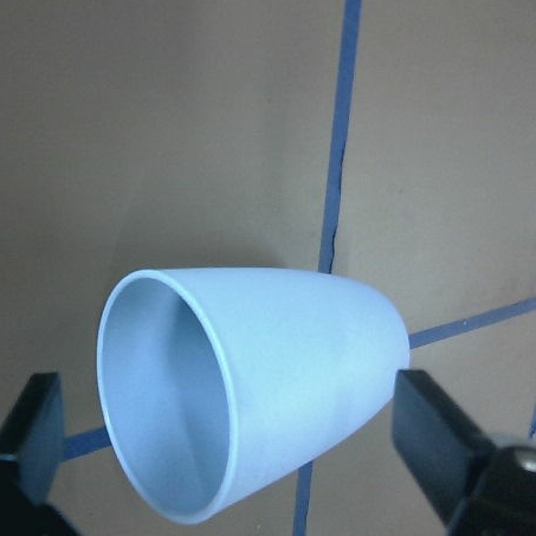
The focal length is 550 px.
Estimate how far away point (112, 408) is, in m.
0.204
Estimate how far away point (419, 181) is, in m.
0.291
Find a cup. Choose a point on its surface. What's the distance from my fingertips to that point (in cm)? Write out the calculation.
Where the fingertips would meet: pixel (226, 384), depth ≈ 15.9 cm
Cup: pixel (239, 370), depth ≈ 15.0 cm
Forward = object depth - fingertip depth = 15.0 - 15.9 = -0.9 cm
Right of the fingertips ≈ 0.3 cm
Down from the fingertips ≈ -0.6 cm
Distance = √(forward² + right² + down²) = √((-0.9)² + 0.3² + (-0.6)²) = 1.1 cm
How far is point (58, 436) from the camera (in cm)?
14.1
